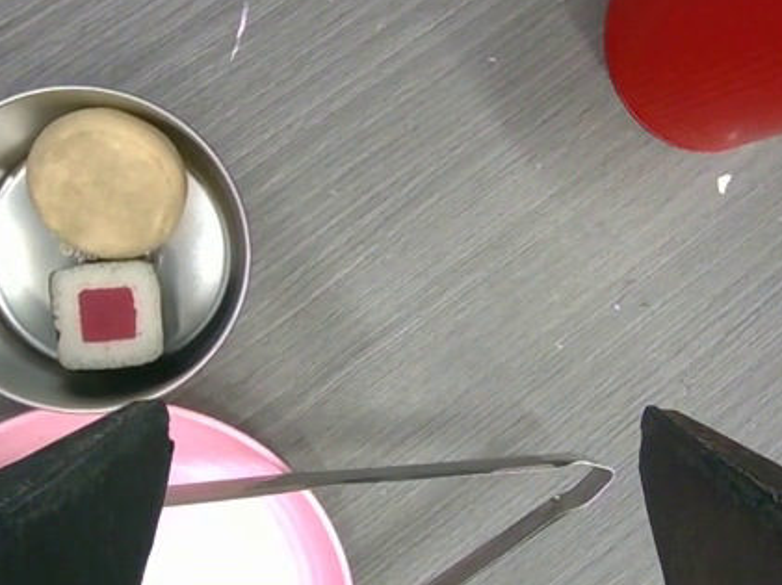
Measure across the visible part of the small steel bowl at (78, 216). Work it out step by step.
True size ~ 11.7 cm
Endpoints: (78, 88), (78, 411)
Size in the image = 411 - 88 = 323 px
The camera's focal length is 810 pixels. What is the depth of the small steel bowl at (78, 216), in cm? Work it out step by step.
Distance from the camera = focal length * true size / size in the image = 810 * 11.7 / 323 = 29.3 cm
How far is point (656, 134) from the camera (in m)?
0.385
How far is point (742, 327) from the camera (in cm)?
40.4
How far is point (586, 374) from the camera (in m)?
0.389
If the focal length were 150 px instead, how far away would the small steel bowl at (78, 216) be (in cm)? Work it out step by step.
Distance from the camera = focal length * true size / size in the image = 150 * 11.7 / 323 = 5.4 cm
